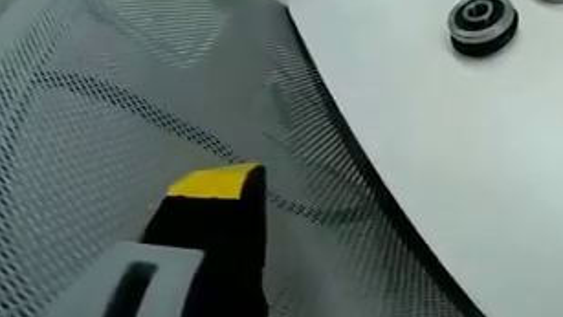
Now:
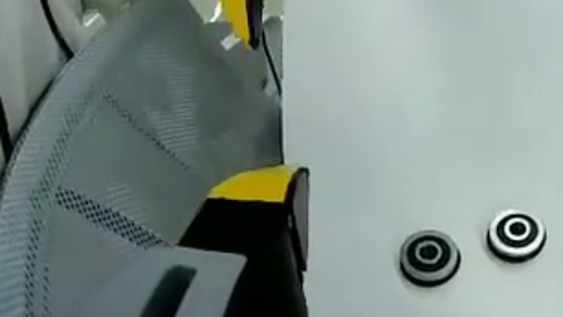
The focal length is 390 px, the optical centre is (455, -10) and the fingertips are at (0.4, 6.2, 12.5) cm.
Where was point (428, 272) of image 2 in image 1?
[482, 29]
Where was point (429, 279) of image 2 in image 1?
[486, 39]
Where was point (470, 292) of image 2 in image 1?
[536, 38]
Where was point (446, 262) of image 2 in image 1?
[500, 15]
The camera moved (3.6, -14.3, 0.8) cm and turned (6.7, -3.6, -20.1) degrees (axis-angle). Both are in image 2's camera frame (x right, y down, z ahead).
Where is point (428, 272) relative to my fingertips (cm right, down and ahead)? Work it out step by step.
In image 1: (482, 29)
Lens distortion: too large to triangulate
Estimated depth ≈ 22.0 cm
Right of the camera ≈ -1.9 cm
Down from the camera ≈ 19.7 cm
From the fingertips = (right, down, depth) - fingertips = (-1.9, 19.7, 22.0) - (0.4, 6.2, 12.5) = (-2.3, 13.5, 9.5) cm
Between the fingers? no
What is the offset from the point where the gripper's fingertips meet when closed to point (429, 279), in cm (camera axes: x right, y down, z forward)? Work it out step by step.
In image 1: (486, 39)
Lens distortion: too large to triangulate
Estimated depth ≈ 21.5 cm
Right of the camera ≈ -1.8 cm
Down from the camera ≈ 20.0 cm
From the fingertips = (right, down, depth) - fingertips = (-1.8, 20.0, 21.5) - (0.4, 6.2, 12.5) = (-2.2, 13.8, 9.0) cm
Between the fingers? no
